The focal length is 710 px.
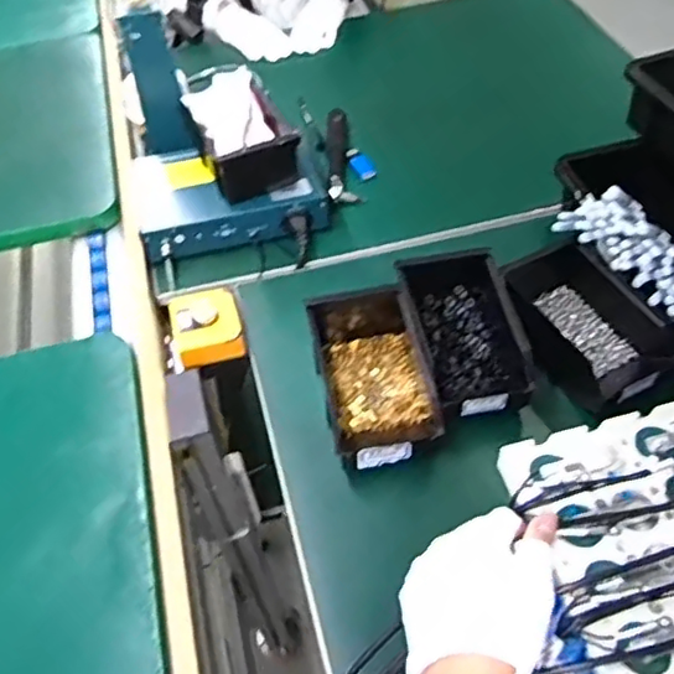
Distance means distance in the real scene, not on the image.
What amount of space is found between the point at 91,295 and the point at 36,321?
67.0cm

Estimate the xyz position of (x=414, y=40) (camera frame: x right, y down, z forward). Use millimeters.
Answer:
(135, -519, 1246)

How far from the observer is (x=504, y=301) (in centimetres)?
72.7

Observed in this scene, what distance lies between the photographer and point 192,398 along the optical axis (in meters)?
0.735

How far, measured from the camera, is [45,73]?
4.072 ft

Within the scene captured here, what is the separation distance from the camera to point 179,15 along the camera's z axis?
1242mm

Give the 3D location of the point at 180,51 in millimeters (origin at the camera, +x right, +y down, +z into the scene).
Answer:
(-289, -526, 1313)

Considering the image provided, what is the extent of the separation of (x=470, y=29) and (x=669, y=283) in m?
0.732

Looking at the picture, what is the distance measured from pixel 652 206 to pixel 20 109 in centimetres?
102.6

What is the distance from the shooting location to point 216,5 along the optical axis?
123.0cm

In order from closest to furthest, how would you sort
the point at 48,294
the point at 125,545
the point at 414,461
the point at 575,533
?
the point at 575,533
the point at 125,545
the point at 414,461
the point at 48,294

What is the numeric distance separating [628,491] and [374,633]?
0.858 ft

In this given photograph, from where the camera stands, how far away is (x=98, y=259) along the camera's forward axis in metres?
0.886

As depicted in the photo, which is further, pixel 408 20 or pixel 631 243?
pixel 408 20

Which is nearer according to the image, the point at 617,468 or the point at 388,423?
the point at 617,468

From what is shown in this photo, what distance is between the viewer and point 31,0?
1349 millimetres

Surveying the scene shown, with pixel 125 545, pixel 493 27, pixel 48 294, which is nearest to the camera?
pixel 125 545

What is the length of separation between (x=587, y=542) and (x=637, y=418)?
11.0 centimetres

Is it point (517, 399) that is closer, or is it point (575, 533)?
point (575, 533)

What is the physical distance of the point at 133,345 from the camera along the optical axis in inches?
30.01

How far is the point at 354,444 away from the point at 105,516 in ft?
0.808

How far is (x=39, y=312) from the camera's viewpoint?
144.4cm

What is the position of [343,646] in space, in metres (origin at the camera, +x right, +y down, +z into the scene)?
(0.006, 0.269, 0.619)
